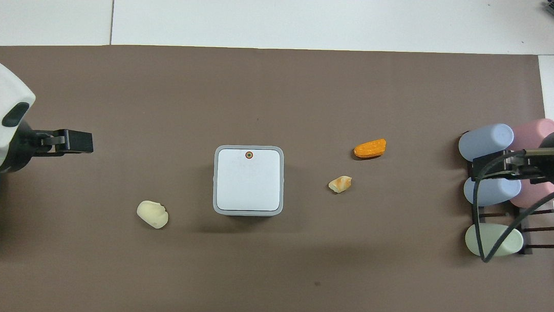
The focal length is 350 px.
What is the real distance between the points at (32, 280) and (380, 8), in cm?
113.0
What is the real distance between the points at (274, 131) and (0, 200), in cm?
69.7
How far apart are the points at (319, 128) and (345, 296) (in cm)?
42.2
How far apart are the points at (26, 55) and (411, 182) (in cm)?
105.5
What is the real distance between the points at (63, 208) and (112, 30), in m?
0.48
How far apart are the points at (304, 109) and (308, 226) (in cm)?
30.0
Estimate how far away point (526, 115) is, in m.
0.91
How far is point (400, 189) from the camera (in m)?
0.89
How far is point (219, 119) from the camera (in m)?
0.90
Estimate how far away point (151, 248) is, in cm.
85.6
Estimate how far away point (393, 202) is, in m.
0.88
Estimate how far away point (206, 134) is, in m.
0.90
